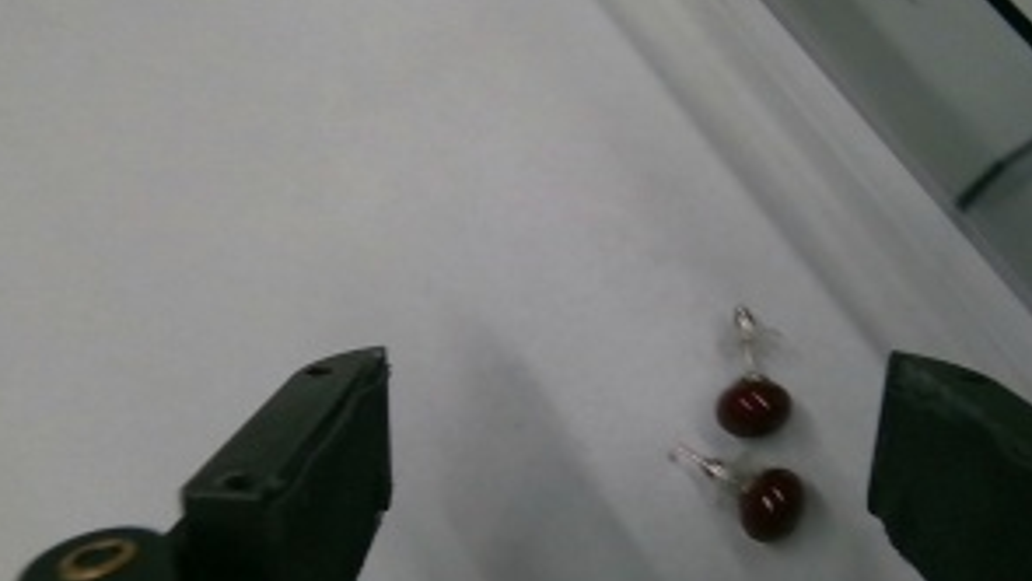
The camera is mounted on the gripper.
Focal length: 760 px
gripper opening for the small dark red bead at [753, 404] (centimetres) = 1.0
